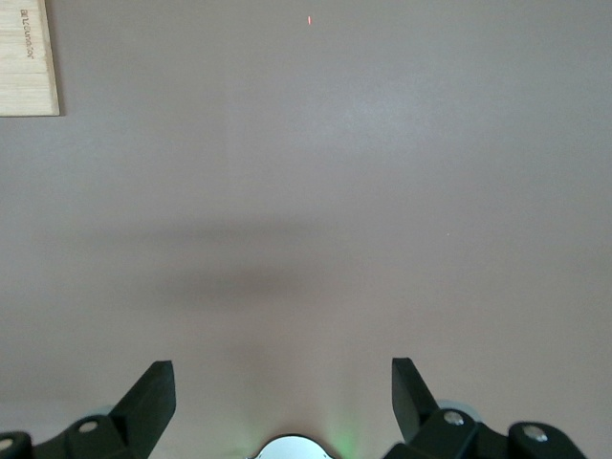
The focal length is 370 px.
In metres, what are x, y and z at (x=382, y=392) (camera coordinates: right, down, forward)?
(0.139, 0.302, 0.689)

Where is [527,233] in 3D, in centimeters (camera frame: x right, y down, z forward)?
(37.1, 0.5, 62.3)

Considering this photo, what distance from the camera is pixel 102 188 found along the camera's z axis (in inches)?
24.87

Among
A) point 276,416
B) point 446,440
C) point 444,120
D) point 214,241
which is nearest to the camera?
point 446,440

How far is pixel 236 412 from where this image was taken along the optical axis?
0.707 metres

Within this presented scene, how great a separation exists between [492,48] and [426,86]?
0.374ft

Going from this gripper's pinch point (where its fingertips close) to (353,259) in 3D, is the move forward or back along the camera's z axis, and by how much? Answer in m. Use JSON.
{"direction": "forward", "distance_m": 0.478}

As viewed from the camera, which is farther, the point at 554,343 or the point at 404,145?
the point at 554,343

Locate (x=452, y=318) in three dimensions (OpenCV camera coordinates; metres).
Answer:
(0.257, 0.157, 0.657)

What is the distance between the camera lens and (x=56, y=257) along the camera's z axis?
65.8 cm

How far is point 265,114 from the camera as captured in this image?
1.969ft

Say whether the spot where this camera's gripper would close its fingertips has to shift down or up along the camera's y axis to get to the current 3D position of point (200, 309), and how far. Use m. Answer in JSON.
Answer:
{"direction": "down", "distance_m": 0.082}

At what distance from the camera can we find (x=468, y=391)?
0.682 m

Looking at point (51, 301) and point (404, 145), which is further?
point (51, 301)

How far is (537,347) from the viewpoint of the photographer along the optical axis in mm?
662

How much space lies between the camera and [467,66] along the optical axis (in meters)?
0.576

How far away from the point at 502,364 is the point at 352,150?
47.5cm

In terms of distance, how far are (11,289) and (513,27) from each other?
3.151 ft

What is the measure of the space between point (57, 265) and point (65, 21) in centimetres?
40.8

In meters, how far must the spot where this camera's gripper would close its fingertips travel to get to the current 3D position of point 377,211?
0.487

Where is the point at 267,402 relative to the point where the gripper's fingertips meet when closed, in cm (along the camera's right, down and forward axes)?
(-6.7, 26.5, 53.6)

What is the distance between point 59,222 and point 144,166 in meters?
0.188

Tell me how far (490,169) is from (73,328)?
2.602 feet

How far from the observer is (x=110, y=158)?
62.2 cm

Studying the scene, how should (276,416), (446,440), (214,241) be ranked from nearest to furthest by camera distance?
(446,440), (214,241), (276,416)

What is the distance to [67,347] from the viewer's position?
2.266ft
